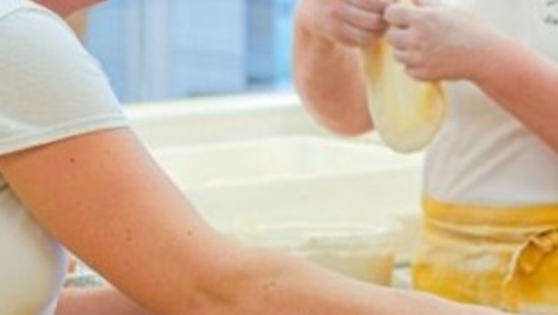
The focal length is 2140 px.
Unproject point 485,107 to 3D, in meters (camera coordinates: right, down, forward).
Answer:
(0.29, -0.07, 3.06)

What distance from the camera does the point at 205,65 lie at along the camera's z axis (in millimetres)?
5638

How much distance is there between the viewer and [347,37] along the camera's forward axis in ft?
10.2

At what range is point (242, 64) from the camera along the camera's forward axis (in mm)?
5771

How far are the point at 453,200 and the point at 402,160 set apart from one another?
2.85ft

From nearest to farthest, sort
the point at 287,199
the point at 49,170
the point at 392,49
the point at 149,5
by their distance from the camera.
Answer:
the point at 49,170
the point at 392,49
the point at 287,199
the point at 149,5

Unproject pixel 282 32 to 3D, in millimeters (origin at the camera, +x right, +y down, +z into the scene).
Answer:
(9, -343, 5882)

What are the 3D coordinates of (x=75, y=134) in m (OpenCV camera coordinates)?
(-0.18, -0.02, 1.85)

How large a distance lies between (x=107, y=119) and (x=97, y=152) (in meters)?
0.03

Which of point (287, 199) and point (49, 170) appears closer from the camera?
point (49, 170)

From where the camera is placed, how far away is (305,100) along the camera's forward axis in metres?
3.31

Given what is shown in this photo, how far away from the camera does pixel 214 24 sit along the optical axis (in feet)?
18.6

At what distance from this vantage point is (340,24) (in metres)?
3.09

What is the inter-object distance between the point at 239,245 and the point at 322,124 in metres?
1.46

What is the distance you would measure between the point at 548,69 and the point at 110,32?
8.32 feet

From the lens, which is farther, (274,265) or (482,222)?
(482,222)

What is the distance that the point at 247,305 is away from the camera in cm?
188

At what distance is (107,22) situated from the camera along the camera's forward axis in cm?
527

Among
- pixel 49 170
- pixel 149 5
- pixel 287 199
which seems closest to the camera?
pixel 49 170

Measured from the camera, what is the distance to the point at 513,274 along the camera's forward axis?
304 cm

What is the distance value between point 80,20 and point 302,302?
2783 mm

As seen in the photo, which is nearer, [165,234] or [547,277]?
[165,234]

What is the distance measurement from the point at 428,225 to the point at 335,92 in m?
0.26
